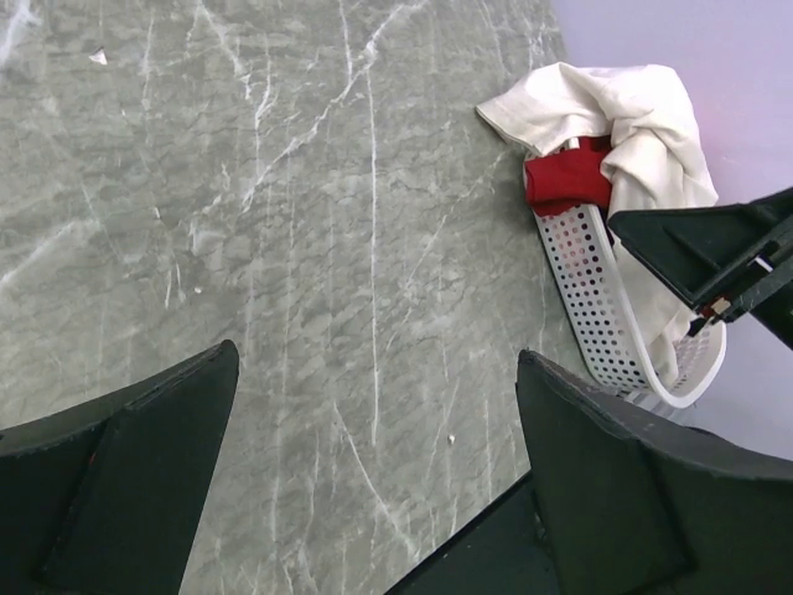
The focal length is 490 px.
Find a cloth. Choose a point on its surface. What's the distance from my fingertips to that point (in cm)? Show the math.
Where the fingertips would meet: pixel (375, 358), depth ≈ 14.9 cm
Cloth: pixel (565, 180), depth ≈ 44.8 cm
Forward = object depth − fingertip depth = 44.8 − 14.9 = 29.9 cm
Right of the fingertips ≈ 16.4 cm
Down from the fingertips ≈ -12.9 cm
Distance = √(forward² + right² + down²) = √(29.9² + 16.4² + (-12.9)²) = 36.5 cm
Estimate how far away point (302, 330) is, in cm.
35.8
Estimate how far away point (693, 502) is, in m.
0.061
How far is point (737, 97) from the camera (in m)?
0.575
